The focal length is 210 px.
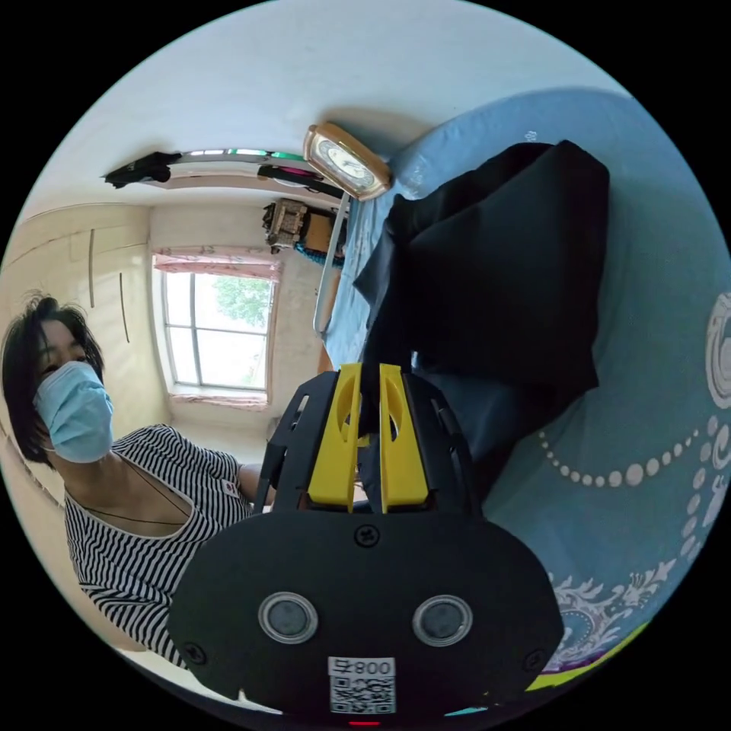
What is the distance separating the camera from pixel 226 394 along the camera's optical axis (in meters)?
4.894

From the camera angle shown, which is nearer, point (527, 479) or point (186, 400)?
point (527, 479)

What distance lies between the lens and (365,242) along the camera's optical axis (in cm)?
100.7

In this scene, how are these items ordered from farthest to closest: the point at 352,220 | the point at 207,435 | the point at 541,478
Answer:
the point at 207,435 → the point at 352,220 → the point at 541,478

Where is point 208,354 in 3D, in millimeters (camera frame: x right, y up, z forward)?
(-3924, 412, 4371)

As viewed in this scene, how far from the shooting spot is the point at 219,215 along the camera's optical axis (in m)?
2.731

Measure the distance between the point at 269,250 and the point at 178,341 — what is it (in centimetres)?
321.3

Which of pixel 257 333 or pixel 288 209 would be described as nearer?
pixel 288 209

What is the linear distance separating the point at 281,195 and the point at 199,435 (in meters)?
5.753

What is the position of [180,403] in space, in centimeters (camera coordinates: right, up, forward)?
(-510.3, -86.1, 441.9)

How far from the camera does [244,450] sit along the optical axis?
4.738 m

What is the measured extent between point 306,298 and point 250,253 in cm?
141.5

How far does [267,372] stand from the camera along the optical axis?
473.8 centimetres

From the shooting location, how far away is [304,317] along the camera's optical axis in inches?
167.80

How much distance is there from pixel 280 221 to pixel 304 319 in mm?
2155

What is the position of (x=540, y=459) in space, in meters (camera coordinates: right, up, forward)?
(0.248, -0.127, 0.233)

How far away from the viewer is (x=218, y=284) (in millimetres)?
3590

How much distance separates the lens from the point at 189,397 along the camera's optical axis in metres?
4.423

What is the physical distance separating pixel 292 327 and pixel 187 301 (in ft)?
8.356

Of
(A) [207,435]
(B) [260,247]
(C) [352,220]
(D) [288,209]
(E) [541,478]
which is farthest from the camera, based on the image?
(A) [207,435]

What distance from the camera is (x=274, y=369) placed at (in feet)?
15.550

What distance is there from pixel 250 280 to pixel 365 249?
379.5 centimetres

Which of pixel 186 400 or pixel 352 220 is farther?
pixel 186 400
